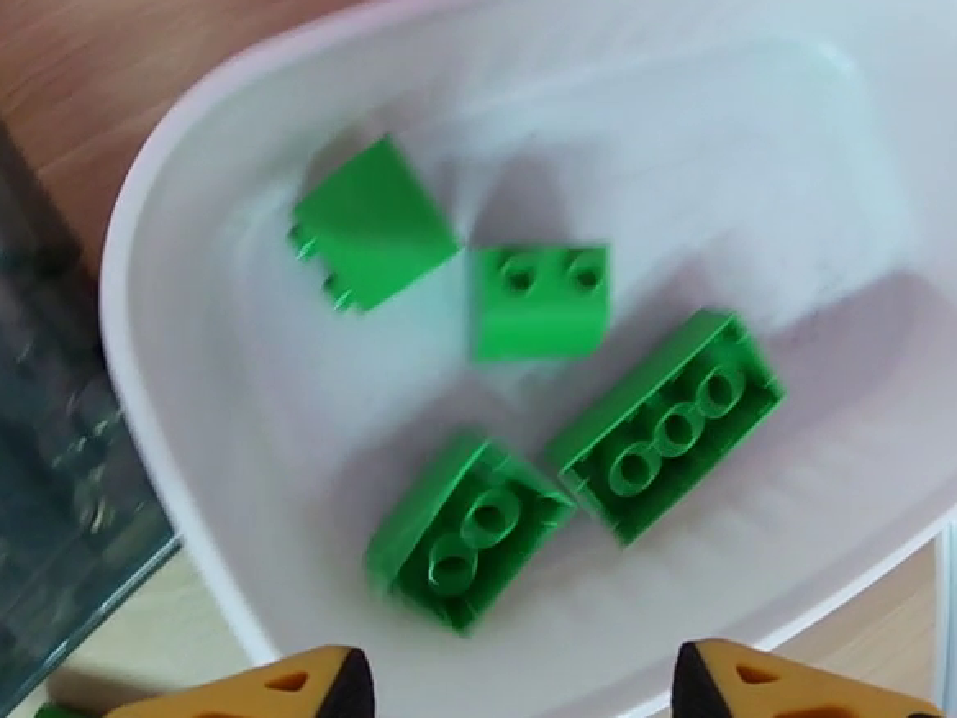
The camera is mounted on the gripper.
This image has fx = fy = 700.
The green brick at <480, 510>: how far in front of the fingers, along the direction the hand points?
approx. 0.077 m

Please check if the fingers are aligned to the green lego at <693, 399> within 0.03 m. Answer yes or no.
no

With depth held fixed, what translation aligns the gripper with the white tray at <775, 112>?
0.083 m right and 0.056 m up

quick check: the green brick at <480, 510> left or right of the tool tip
left

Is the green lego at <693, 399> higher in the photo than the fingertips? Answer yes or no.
yes

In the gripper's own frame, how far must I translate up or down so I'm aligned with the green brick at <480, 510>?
0.035 m down

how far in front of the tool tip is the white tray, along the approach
approx. 0.156 m

